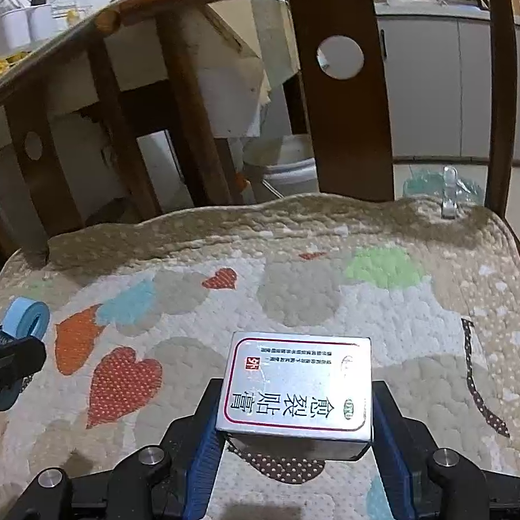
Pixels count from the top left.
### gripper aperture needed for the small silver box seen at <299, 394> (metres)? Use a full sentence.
From the image, the width of the small silver box seen at <299, 394> is estimated at 0.044 metres.

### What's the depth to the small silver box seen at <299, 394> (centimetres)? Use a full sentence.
Along the camera's viewing axis, the small silver box seen at <299, 394> is 9.8 centimetres out.

